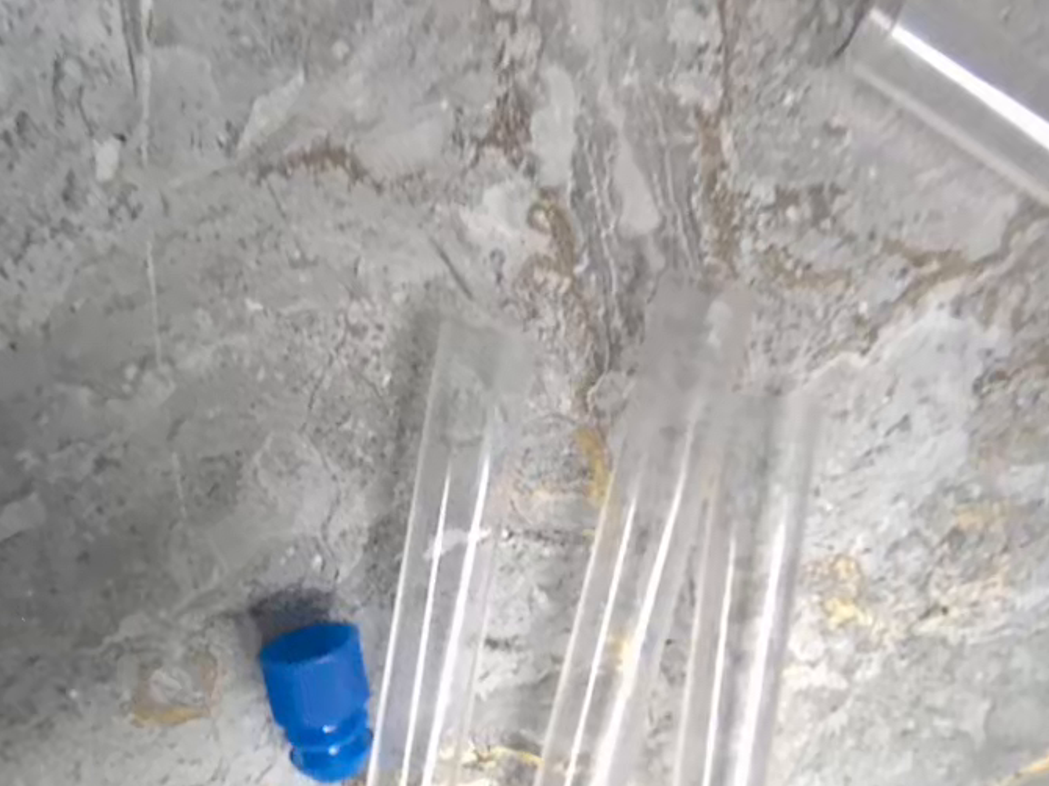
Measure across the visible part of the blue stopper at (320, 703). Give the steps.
Actual size ~ 2.3 cm
Endpoints: (303, 628), (338, 782)
Size in pixels = sqrt((338 - 303)**2 + (782 - 628)**2) = 158 px
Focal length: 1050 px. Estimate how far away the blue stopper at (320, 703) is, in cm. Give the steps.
Depth = focal length * actual size / size in pixels = 1050 * 2.3 / 158 = 15.3 cm
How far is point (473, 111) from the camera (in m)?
0.167
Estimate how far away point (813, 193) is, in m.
0.173
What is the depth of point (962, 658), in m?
0.182
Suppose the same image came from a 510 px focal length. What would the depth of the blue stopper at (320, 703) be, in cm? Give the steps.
Depth = focal length * actual size / size in pixels = 510 * 2.3 / 158 = 7.4 cm
